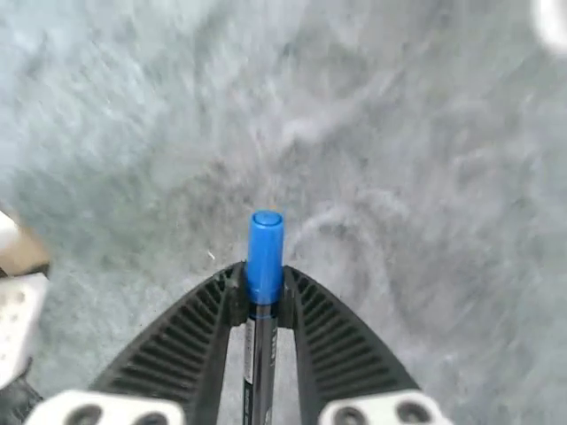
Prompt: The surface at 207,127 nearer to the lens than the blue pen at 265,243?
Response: no

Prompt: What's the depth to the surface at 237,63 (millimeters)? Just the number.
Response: 187

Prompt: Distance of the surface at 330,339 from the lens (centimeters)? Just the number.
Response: 9.9

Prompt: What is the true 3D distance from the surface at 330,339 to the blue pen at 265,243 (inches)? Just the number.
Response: 1.4

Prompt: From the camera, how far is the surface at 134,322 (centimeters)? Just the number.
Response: 20.4

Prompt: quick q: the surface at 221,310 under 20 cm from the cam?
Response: yes

